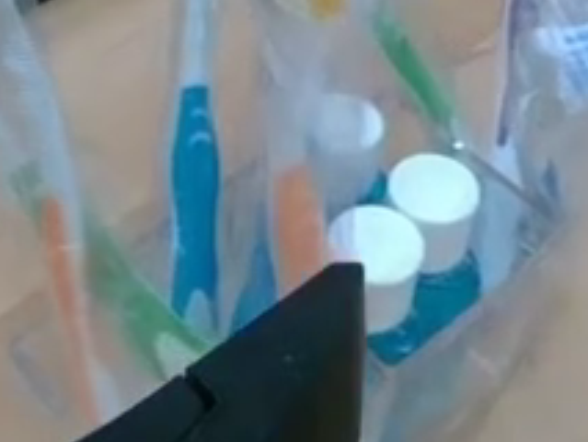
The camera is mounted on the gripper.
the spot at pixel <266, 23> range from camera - 0.143 metres
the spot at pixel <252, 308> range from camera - 0.206 metres
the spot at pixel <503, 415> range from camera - 0.281 metres
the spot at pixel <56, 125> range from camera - 0.167 metres
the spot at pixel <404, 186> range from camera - 0.209 metres
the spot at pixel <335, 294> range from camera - 0.096 metres
